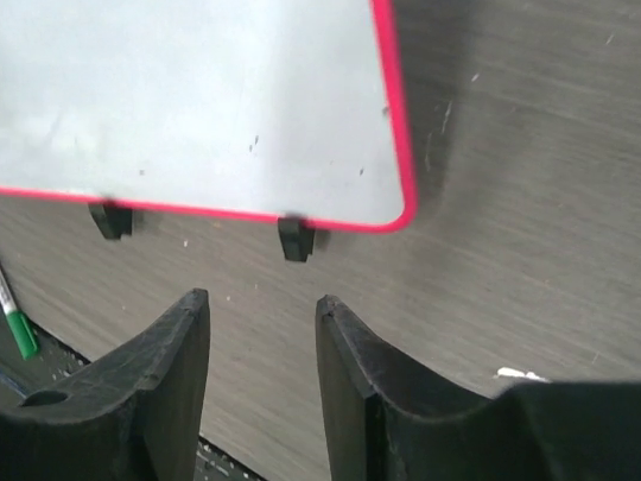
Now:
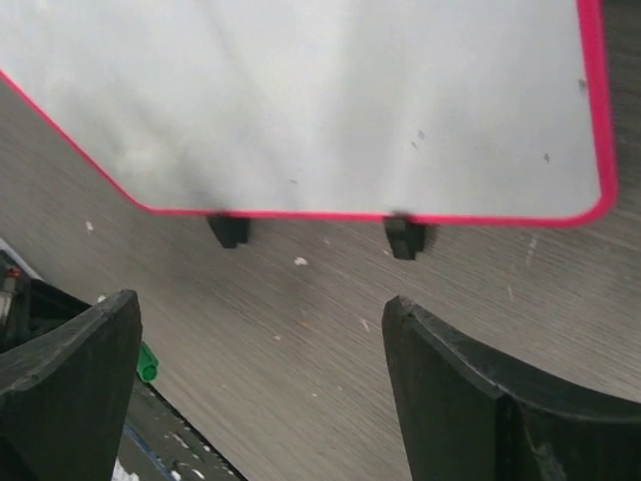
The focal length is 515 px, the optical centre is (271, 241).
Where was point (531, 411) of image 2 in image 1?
on the gripper
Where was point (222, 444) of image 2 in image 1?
hidden
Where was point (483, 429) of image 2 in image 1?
on the gripper
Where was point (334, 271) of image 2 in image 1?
hidden
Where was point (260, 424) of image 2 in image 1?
hidden
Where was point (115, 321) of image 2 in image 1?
on the gripper
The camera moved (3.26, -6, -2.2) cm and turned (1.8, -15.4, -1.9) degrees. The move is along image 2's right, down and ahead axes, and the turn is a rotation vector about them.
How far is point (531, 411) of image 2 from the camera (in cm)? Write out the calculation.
In image 1: it moves with the camera, so can't triangulate
Depth by eye ~ 6.6 cm
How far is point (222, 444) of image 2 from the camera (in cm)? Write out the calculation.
In image 1: hidden, so can't triangulate
Depth by eye ~ 43.5 cm
